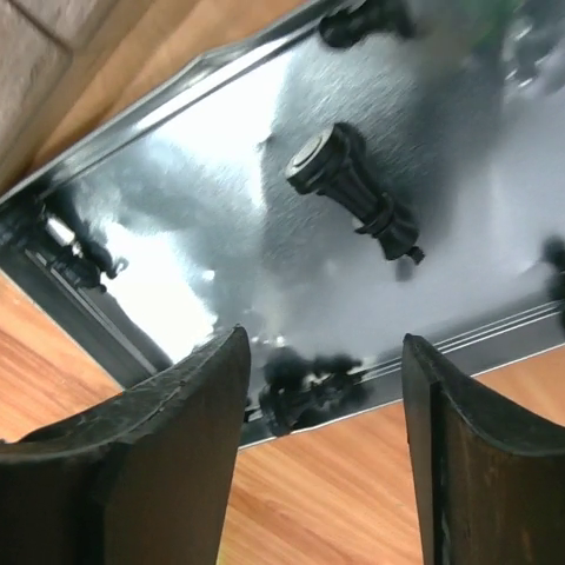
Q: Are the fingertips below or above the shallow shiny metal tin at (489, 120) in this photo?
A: Below
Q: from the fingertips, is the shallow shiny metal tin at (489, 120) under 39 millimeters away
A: No
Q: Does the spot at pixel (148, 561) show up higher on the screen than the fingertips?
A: No
